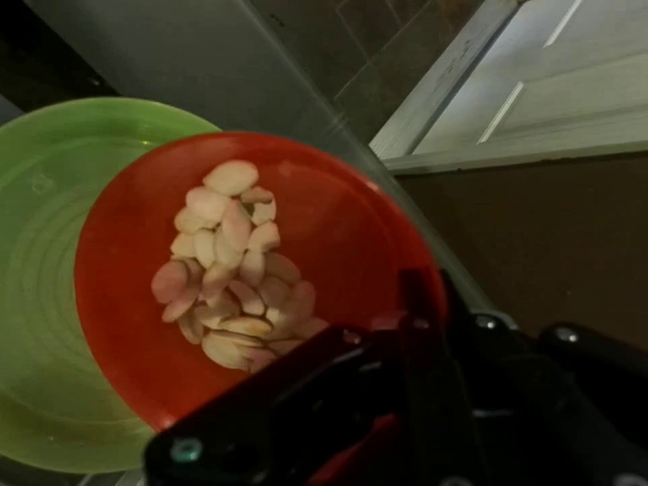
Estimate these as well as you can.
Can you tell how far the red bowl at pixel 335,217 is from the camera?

17.8 cm.

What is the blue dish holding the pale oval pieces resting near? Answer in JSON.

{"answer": "The dish holding the pale oval pieces is red, not blue, and it is next to a green dish."}

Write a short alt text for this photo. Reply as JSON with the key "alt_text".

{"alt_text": "A black gripper at a red dish holding pale, flat, oval pieces, with a green dish beside it"}

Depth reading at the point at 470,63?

144.0 cm.

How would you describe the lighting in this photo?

Dim and uneven

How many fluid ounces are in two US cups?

16 fluid ounces

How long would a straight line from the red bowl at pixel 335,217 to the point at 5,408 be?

18.5 cm.

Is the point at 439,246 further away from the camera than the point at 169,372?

Yes.

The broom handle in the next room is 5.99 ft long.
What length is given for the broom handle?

5.99 ft

